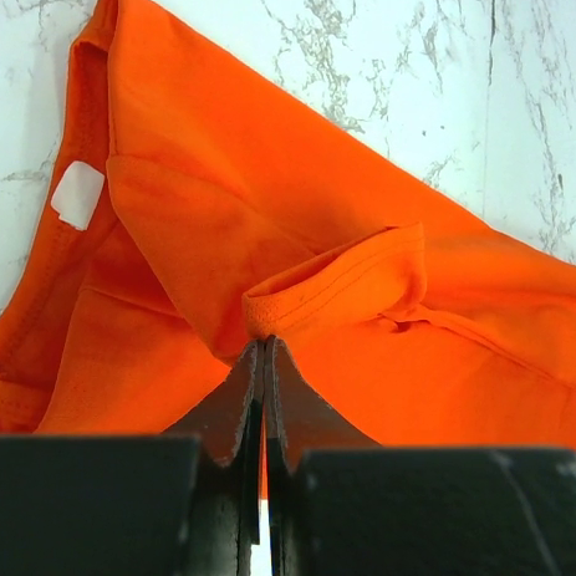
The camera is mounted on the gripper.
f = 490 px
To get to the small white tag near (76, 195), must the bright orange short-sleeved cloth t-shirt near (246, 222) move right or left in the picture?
left
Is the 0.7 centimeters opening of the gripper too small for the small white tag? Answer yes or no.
yes
